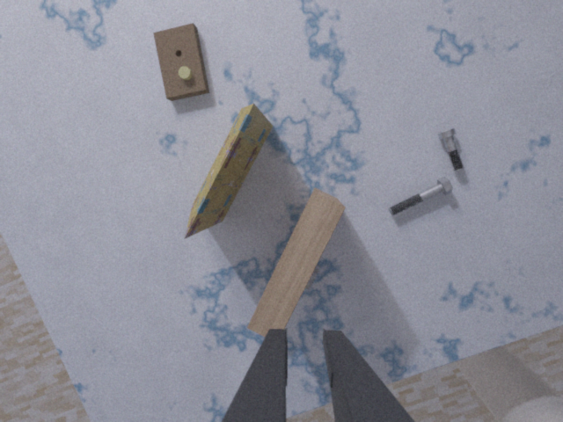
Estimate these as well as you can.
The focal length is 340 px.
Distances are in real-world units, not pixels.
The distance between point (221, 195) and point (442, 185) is 8.4 inches.
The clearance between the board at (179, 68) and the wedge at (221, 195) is 1.5 inches.
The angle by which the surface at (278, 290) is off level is 0 deg.
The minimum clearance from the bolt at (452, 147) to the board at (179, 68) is 9.4 inches.
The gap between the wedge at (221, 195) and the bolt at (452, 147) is 6.5 inches.
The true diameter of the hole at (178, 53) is 0.3 inches.
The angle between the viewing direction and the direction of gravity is 8 deg.
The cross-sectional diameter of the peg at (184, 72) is 0.5 inches.
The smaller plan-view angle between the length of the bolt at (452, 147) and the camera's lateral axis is 70 deg.
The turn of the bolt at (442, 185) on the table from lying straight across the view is 27 deg.
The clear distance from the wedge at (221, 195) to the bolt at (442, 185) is 5.7 inches.
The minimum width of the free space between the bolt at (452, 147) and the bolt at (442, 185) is 0.4 inches.
